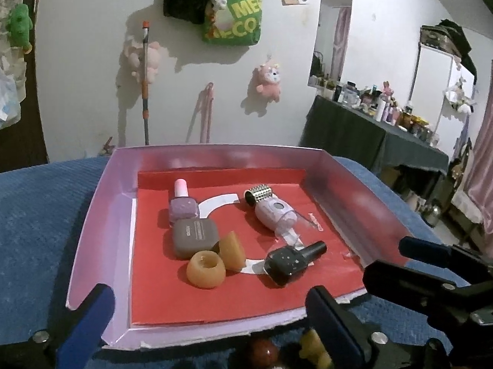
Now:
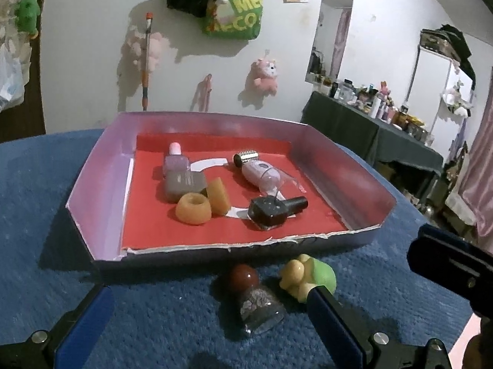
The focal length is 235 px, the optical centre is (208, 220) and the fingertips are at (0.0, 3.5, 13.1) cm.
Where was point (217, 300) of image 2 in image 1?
out of view
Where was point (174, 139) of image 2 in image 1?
[180, 175]
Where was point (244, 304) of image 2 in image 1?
out of view
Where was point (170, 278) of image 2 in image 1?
[186, 354]
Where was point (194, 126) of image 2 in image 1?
[201, 158]
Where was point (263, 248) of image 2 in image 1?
[284, 327]
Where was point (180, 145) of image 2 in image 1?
[186, 182]
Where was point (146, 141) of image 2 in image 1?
[148, 178]
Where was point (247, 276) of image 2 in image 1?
[266, 353]
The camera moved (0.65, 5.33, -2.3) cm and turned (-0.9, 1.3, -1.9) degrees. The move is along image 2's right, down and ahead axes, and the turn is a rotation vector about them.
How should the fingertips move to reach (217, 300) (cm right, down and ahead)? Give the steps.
Match in image 1: out of view, so can't triangulate
Depth by eye ≈ 17.4 cm
Right of the camera ≈ 0.7 cm
Down from the camera ≈ 6.1 cm
Offset = (right, down, depth) - fingertips = (0.7, 6.1, 17.4) - (0.0, 3.5, 13.1) = (0.7, 2.6, 4.3) cm
Is that point where the fingertips would close? no
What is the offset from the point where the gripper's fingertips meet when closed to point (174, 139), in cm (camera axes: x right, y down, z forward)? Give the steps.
Match in image 1: (180, 175)
Lens distortion: too large to triangulate
Depth by eye ≈ 33.2 cm
Right of the camera ≈ -5.0 cm
Down from the camera ≈ -12.1 cm
Offset = (right, down, depth) - fingertips = (-5.0, -12.1, 33.2) - (0.0, 3.5, 13.1) = (-5.0, -15.6, 20.1) cm
Is that point where the fingertips would close? no
